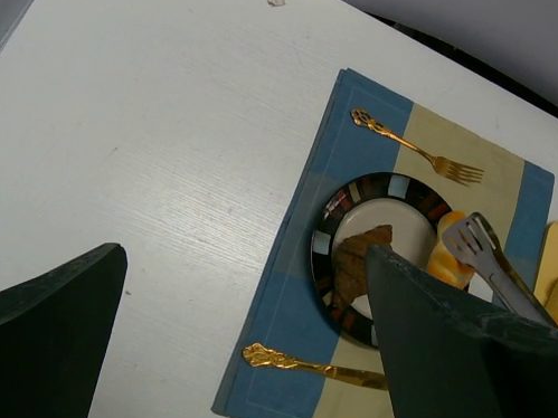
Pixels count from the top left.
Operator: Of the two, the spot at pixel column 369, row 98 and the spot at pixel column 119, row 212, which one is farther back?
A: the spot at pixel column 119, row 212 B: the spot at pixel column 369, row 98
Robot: B
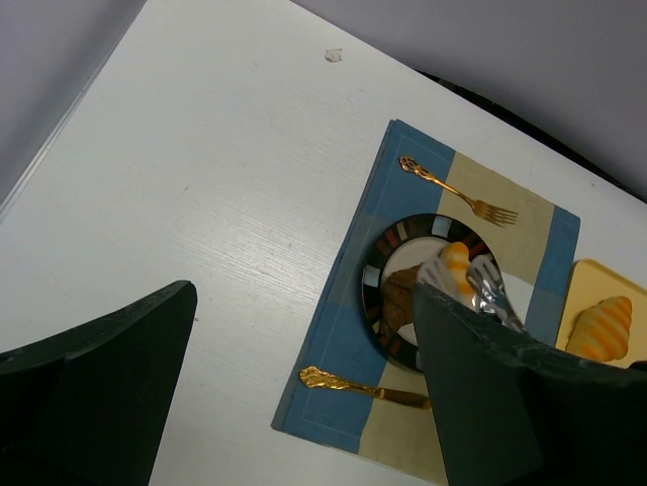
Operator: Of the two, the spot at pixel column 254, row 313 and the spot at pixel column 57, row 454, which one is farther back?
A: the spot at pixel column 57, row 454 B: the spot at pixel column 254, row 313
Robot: B
